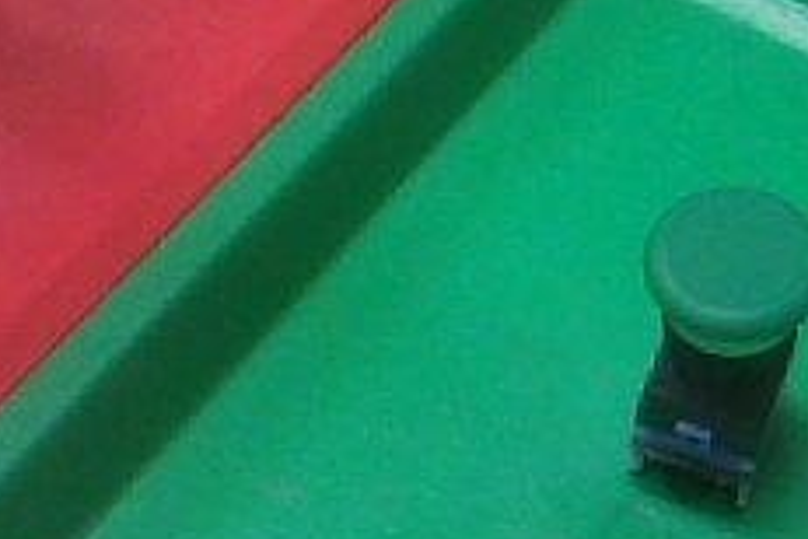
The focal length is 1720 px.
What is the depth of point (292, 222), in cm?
42.8
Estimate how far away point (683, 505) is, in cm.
40.6
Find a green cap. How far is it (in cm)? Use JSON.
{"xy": [736, 260], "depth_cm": 35.2}
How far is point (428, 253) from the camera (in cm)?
44.4
